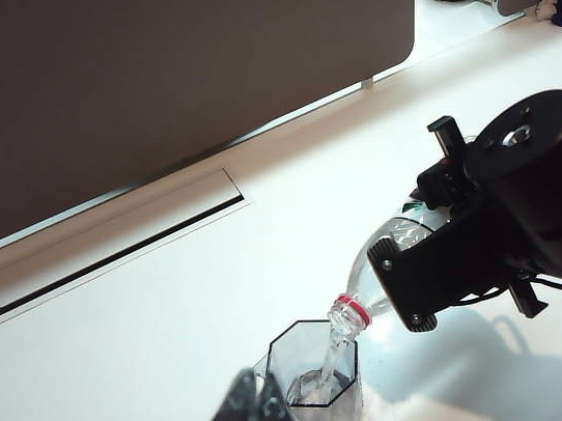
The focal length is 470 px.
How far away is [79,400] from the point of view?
1.781 feet

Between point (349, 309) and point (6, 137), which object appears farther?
point (6, 137)

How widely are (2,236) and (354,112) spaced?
60.6 centimetres

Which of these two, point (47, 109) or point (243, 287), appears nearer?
point (243, 287)

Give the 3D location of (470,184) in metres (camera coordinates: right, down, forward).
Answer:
(0.139, -0.019, 0.341)

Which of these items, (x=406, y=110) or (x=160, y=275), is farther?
(x=406, y=110)

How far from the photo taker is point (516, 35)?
927mm

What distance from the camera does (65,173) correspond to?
72.6 centimetres

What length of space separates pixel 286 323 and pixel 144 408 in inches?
6.92

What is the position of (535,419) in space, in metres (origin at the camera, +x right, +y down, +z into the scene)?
(0.233, 0.192, 0.426)

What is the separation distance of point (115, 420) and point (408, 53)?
29.72 inches

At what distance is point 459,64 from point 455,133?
630 millimetres

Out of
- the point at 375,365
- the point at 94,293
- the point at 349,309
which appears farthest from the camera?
the point at 94,293

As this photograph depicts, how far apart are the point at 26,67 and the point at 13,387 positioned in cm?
39.1

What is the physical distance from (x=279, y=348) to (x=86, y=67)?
0.464 m

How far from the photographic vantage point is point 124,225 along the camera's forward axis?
2.447 ft

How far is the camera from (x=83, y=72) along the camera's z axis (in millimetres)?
647

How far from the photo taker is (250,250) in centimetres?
65.2

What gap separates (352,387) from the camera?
0.386 metres

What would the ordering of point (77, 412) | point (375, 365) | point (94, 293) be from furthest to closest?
point (94, 293) → point (77, 412) → point (375, 365)

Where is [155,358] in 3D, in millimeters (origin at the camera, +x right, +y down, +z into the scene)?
(-146, 172, 560)

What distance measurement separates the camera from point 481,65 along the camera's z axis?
2.860ft

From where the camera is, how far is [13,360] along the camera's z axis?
603 millimetres
